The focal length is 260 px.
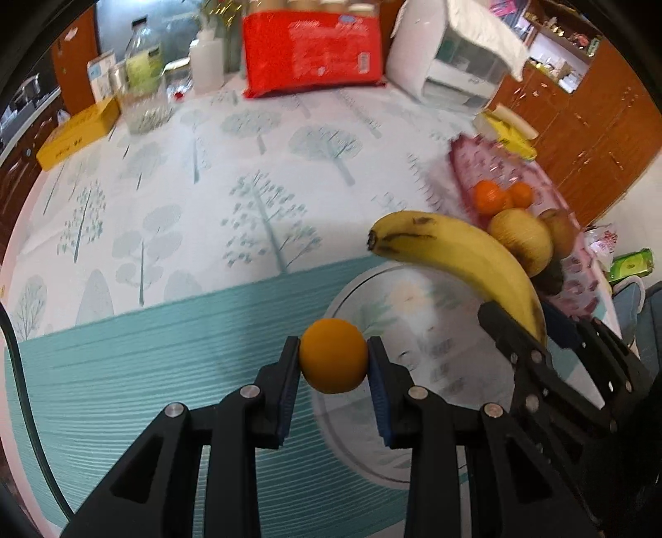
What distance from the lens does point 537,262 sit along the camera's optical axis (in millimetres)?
175

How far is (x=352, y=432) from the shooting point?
0.159 m

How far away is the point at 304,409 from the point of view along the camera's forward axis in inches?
6.37

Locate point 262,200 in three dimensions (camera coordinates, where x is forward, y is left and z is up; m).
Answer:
(0.233, 0.065, 0.077)

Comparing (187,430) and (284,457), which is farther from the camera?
(284,457)

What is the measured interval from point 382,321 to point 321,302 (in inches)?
2.04

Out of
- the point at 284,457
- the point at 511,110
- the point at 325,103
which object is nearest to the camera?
the point at 284,457

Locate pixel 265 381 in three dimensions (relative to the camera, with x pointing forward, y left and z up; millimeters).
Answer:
(84, 23, -36)

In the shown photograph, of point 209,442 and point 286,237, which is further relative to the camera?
point 286,237

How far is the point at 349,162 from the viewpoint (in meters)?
0.280

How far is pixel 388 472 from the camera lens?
147mm

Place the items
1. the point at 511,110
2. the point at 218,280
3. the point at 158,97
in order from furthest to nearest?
the point at 511,110
the point at 158,97
the point at 218,280

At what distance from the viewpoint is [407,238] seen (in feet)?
0.390

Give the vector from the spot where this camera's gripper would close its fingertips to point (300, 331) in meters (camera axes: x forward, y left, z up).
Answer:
(0.056, 0.021, -0.003)

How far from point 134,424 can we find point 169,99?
0.508 meters

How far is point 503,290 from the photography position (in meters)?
0.115

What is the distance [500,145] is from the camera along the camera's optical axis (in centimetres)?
27.1

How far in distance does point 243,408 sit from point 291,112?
0.384 metres

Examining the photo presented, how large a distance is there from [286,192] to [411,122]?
0.961ft

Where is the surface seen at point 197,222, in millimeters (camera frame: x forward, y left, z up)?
(211, 124, 55)

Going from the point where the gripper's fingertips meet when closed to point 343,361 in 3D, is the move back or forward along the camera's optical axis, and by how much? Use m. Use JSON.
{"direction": "back", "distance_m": 0.028}

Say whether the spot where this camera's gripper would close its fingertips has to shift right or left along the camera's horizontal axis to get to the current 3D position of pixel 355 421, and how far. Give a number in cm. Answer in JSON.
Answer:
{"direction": "right", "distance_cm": 1.9}

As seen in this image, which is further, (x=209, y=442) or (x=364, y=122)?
(x=364, y=122)

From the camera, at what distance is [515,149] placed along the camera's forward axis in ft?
1.236

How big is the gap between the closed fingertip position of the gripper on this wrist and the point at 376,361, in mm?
37

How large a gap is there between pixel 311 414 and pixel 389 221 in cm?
13.6
